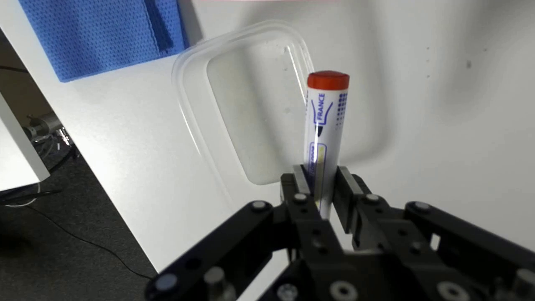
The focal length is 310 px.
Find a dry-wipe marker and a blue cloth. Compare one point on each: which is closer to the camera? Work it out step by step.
Dry-wipe marker: pixel (327, 82), depth ≈ 13.5 cm
Blue cloth: pixel (101, 36), depth ≈ 27.2 cm
Compare the depths: 13.5 < 27.2
Answer: dry-wipe marker
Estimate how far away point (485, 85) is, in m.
0.283
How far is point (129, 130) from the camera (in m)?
0.318
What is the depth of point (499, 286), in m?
0.098
